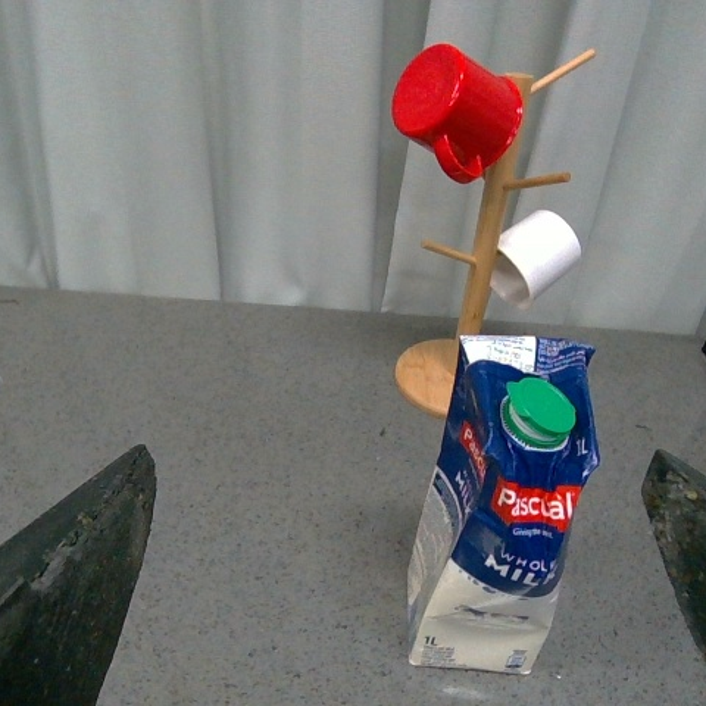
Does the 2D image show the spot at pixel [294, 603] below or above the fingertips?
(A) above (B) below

B

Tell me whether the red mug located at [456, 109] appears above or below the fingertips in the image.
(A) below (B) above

B

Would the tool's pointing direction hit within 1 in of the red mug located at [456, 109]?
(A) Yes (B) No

B

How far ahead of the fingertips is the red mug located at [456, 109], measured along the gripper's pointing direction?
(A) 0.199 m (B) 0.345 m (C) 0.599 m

B

